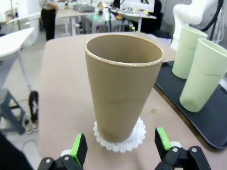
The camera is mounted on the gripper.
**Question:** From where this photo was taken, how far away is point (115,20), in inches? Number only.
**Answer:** 74.8

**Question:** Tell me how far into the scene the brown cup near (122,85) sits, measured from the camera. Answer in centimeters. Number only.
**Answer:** 11.3

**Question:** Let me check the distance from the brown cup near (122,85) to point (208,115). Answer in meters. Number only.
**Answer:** 0.284

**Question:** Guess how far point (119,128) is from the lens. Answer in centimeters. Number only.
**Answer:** 17.1

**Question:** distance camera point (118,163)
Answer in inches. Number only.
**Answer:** 7.1

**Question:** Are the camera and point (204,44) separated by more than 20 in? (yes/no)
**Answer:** no

